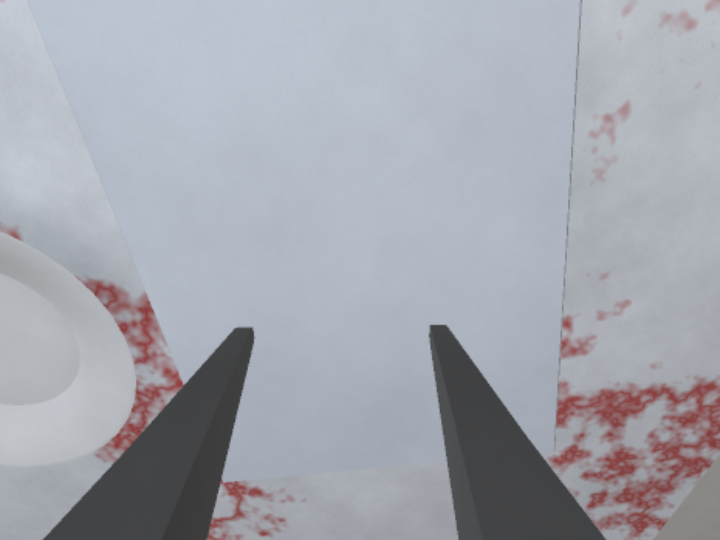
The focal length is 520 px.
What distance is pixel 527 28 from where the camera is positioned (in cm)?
17.0

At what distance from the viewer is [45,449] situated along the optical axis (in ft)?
1.12

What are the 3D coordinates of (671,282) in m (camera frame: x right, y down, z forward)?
(0.178, 0.007, 0.297)

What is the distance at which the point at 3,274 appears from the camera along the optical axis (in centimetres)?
29.2

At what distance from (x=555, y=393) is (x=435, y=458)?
70 mm

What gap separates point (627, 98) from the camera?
247 millimetres

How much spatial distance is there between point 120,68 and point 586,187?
8.63 inches

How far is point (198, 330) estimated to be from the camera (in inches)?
9.07

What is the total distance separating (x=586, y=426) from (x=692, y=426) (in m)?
0.07

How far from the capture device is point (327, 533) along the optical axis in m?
0.41

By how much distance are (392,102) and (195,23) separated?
0.07m

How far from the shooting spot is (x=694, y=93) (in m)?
0.24

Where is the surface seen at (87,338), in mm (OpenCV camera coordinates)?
(-160, 40, 308)

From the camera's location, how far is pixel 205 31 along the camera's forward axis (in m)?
0.17
